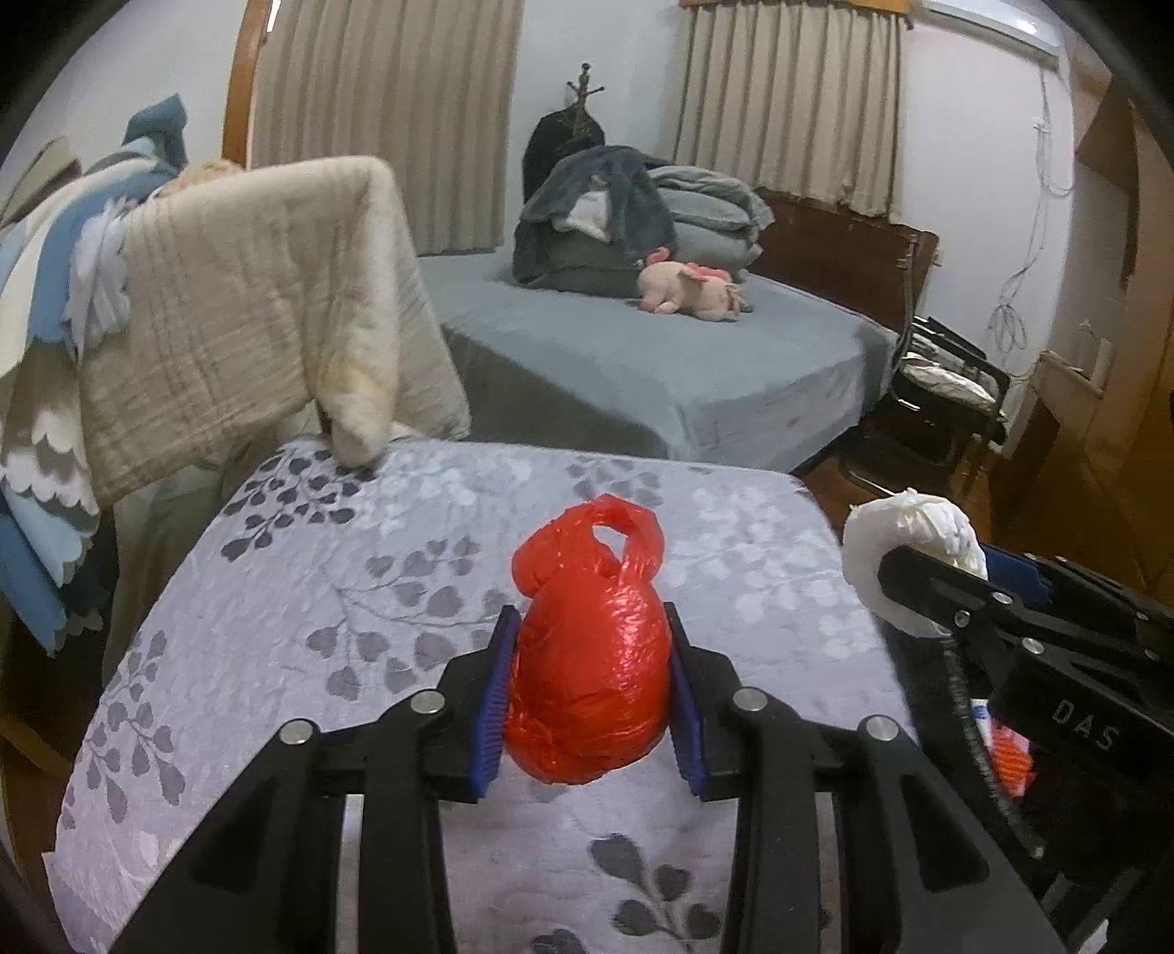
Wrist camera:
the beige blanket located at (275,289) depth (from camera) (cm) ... 32
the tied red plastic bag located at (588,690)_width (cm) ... 4
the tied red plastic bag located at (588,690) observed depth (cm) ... 9
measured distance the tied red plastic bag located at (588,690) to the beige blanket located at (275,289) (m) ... 0.45
